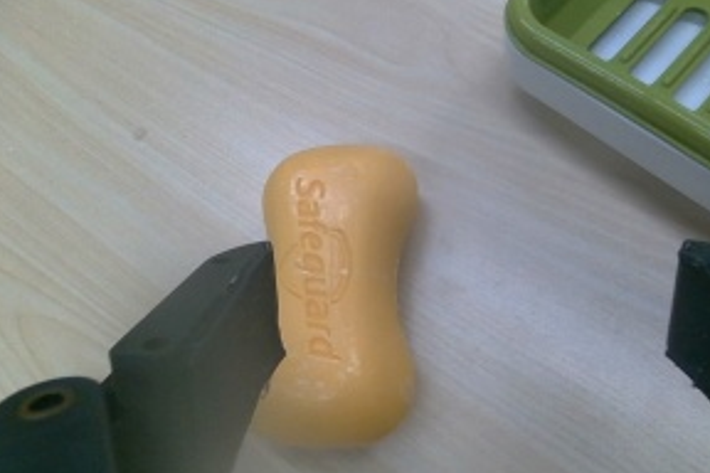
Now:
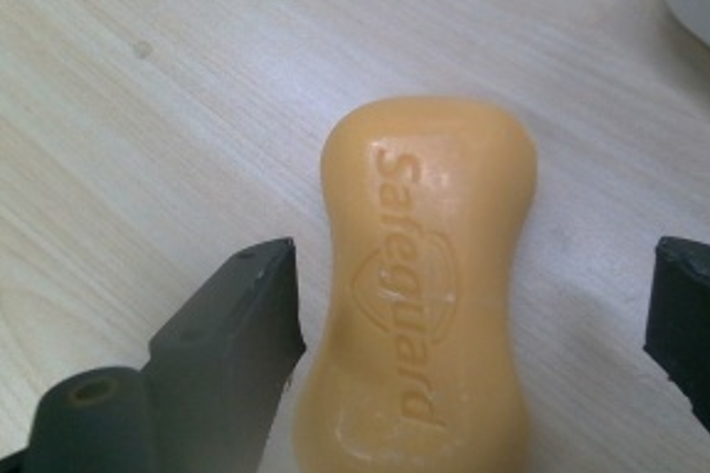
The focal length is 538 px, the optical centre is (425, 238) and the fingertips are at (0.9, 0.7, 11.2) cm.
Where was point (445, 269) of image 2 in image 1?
[341, 253]
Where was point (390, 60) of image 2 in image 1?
[321, 128]
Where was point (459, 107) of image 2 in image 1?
[356, 148]
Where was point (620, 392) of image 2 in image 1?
[493, 354]
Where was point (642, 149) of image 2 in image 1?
[503, 176]
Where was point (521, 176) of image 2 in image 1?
[402, 192]
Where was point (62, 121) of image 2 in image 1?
[77, 188]
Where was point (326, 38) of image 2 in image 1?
[274, 116]
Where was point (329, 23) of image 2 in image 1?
[276, 106]
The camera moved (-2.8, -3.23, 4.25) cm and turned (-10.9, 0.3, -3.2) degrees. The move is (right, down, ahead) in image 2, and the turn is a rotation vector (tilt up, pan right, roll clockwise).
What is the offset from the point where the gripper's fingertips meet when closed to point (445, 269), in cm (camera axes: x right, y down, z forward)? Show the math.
In image 1: (341, 253)
Lens distortion: small
With the camera's turn undone = (341, 253) rotated by (10.9, -0.3, 3.2) degrees = (339, 145)
Parallax in y = 145 - 269 = -124 px
Pixels from centre = 145 - 238 = -93 px
Depth = (focal length × move down - pixels from centre × move ahead) / parallax = (538 × (-3.23) - (-93) × 4.25) / (-124) = (-1737.74 - (-395.25)) / (-124) = -1342.49 / (-124) = 10.8 cm
Right of the camera = (x - centre x) × depth / focal length = (445 - 425) × 10.8 / 538 = 0.4 cm
Down from the camera = (y - centre y) × depth / focal length = (269 - 238) × 10.8 / 538 = 0.6 cm
Offset = (right, down, depth) - fingertips = (0.4, 0.6, 10.8) - (0.9, 0.7, 11.2) = (-0.5, -0.1, -0.4) cm
Is that point where the fingertips would close? yes
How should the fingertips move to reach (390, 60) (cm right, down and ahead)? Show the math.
In image 1: (321, 128)
Lens distortion: small
With the camera's turn undone = (321, 128) rotated by (10.9, -0.3, 3.2) degrees = (321, 9)
Parallax in x = 321 - 390 = -69 px
Pixels from centre = 321 - 425 = -104 px
Depth = (focal length × move right - pixels from centre × move ahead) / parallax = (538 × (-2.8) - (-104) × 4.25) / (-69) = (-1506.4 - (-442)) / (-69) = -1064.4 / (-69) = 15.4 cm
Right of the camera = (x - centre x) × depth / focal length = (390 - 425) × 15.4 / 538 = -1.0 cm
Down from the camera = (y - centre y) × depth / focal length = (60 - 238) × 15.4 / 538 = -5.1 cm
Offset = (right, down, depth) - fingertips = (-1.0, -5.1, 15.4) - (0.9, 0.7, 11.2) = (-1.9, -5.8, 4.2) cm
Is that point where the fingertips would close? no
